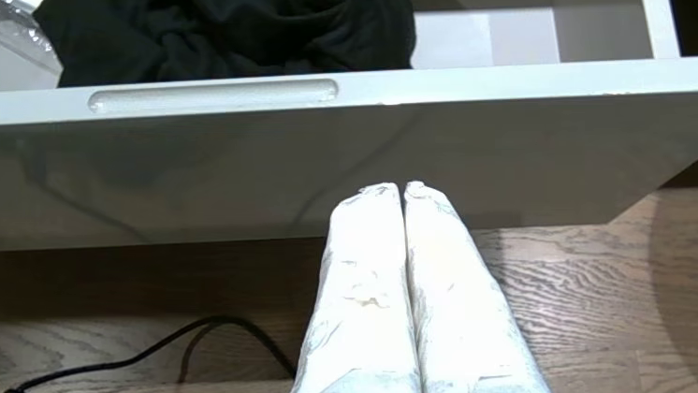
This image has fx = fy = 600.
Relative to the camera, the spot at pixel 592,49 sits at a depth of 43.9 centimeters.
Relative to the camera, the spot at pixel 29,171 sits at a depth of 34.6 centimeters.
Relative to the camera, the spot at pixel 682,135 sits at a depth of 33.3 centimeters.
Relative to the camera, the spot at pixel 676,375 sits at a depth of 77.5 centimeters.
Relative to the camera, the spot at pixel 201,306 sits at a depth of 83.7 centimeters.
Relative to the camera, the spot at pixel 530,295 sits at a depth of 81.8 centimeters.
